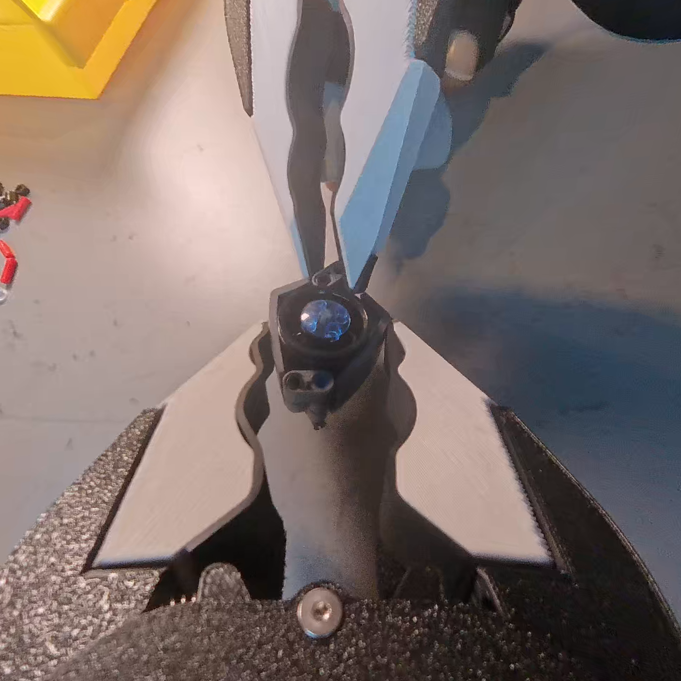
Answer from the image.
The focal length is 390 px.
In camera coordinates, the yellow bin at column 19, row 2 has a depth of 21.6 centimetres.
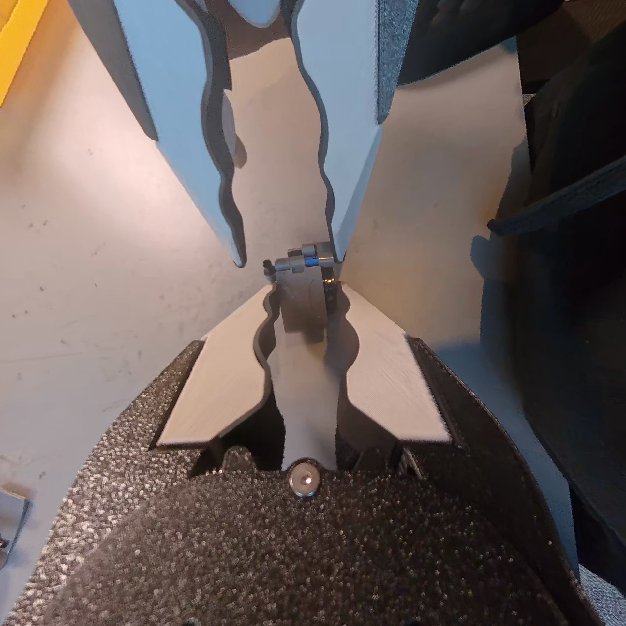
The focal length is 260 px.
In camera coordinates, the small metal hinge at column 301, row 298 has a depth of 14.0 centimetres.
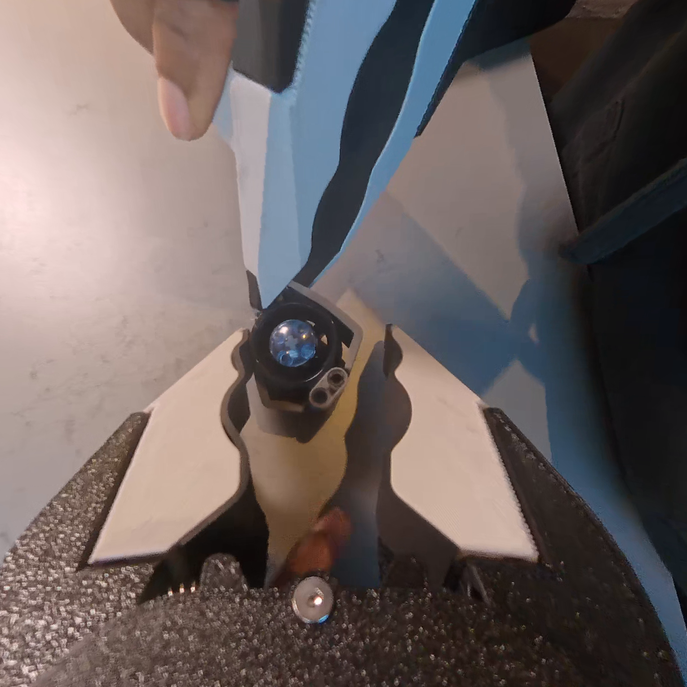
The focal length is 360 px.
In camera coordinates, the pale table at column 10, row 265 has a depth of 15.6 centimetres.
